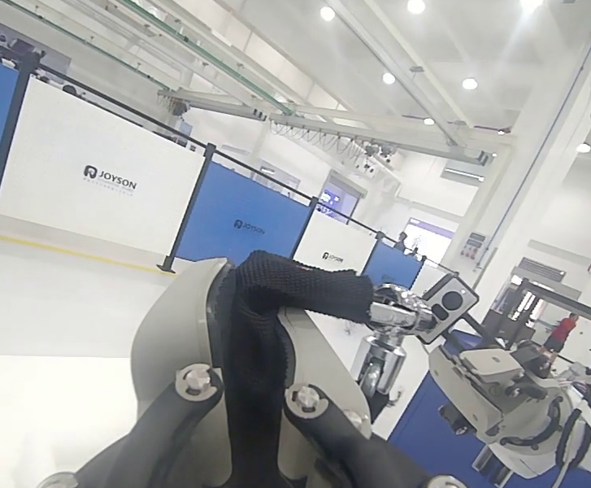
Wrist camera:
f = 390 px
- Would the spot at (379, 167) be farther from the viewpoint than the spot at (180, 9)? Yes or no?
- yes
- Find the distance between the spot at (190, 181) and the spot at (504, 15).
- 4.65 metres
- The spot at (190, 181) is it farther from camera than the spot at (495, 383)? Yes or no?
- yes
